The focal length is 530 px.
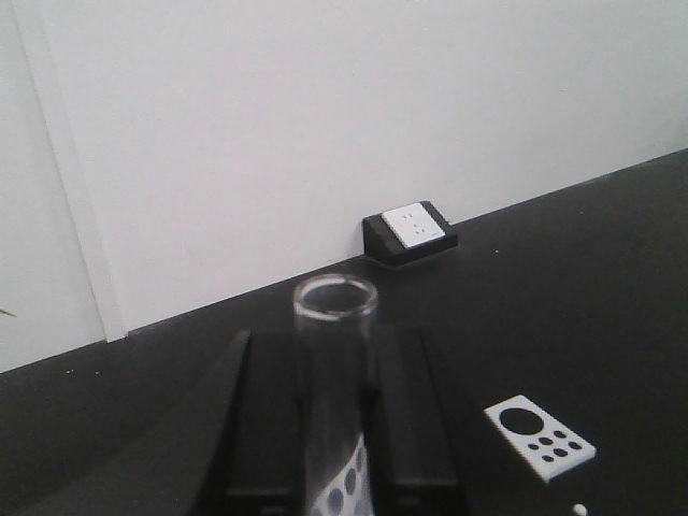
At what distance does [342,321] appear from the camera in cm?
9.9

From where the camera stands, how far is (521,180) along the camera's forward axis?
3.784 feet

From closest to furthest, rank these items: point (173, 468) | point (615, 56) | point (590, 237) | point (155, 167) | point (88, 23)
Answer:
1. point (173, 468)
2. point (88, 23)
3. point (155, 167)
4. point (590, 237)
5. point (615, 56)

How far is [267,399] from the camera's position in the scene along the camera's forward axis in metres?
0.093

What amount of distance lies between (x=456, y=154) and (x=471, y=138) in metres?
0.046

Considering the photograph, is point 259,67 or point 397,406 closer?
point 397,406

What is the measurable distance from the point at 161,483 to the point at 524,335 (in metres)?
0.672

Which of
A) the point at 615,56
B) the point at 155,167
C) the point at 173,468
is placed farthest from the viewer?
the point at 615,56

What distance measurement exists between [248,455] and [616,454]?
1.677 feet

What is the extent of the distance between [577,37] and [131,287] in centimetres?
100.2

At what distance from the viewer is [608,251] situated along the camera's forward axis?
0.896m

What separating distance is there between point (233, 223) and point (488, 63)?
575 mm

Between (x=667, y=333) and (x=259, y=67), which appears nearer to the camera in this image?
(x=667, y=333)

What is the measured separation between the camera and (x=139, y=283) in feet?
2.536

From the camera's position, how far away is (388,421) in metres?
0.084

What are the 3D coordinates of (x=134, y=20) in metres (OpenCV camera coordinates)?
(-0.254, -0.275, 0.681)

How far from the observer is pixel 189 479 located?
6.9 centimetres

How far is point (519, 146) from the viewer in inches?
44.19

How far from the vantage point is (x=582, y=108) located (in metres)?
1.194

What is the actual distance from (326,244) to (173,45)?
15.71 inches

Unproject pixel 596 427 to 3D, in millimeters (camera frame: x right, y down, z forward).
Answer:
(253, 184, 519)

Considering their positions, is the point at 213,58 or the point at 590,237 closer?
the point at 213,58

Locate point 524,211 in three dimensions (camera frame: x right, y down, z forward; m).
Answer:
(0.397, -0.053, 1.115)
